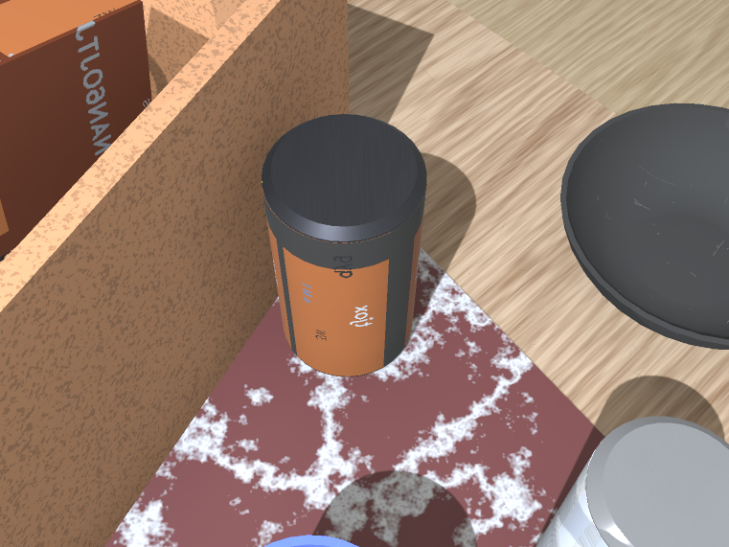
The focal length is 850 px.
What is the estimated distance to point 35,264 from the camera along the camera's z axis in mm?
251

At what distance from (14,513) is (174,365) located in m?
0.092

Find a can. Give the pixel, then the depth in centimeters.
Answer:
(345,239), 32.0 centimeters

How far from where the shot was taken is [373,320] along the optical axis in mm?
374

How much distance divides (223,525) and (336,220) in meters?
0.154

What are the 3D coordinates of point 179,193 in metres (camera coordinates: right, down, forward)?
(-0.067, -0.029, 0.307)

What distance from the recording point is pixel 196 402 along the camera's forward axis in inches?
15.86

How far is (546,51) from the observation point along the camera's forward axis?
1.428m

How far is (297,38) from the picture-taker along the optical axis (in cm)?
34.3

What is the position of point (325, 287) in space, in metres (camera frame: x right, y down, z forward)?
(-0.016, 0.006, 0.349)

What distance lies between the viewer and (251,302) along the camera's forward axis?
1.359 ft

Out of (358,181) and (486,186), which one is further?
(486,186)

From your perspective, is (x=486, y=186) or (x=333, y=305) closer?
(x=333, y=305)

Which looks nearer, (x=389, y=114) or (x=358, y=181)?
(x=358, y=181)

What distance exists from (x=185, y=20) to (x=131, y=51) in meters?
0.134

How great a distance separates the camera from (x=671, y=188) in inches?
18.93

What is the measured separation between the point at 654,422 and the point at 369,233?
0.122 metres

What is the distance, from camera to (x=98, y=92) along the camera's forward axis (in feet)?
0.959
